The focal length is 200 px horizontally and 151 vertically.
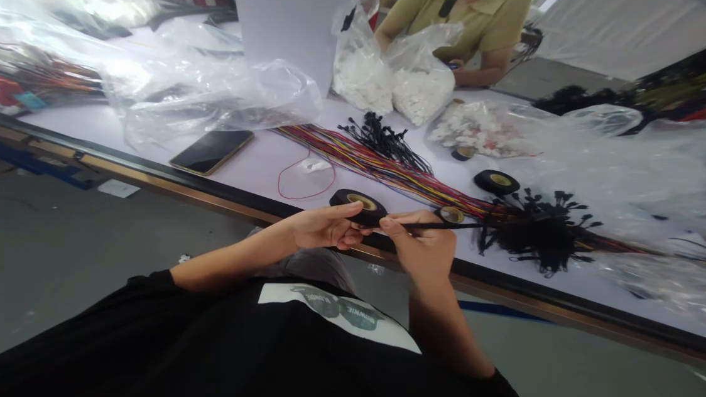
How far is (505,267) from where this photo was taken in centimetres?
37.3

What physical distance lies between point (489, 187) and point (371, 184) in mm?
273

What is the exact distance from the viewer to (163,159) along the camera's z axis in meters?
0.284

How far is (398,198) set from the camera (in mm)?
392

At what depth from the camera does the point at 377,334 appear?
19.1 cm

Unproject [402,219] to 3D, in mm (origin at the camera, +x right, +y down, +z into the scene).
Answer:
(50, 30, 227)

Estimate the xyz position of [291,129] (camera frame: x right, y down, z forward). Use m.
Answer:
(-0.138, -0.200, 0.430)

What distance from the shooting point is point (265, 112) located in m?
0.398

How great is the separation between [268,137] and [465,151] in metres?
0.455

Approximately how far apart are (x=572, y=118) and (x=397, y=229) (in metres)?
0.541

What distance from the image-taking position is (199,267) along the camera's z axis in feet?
0.656

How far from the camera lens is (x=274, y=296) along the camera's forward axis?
172 millimetres

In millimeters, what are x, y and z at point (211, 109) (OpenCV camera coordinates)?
(-279, -233, 357)

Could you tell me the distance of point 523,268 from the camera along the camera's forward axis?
0.385 meters

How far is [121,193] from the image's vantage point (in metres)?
0.819
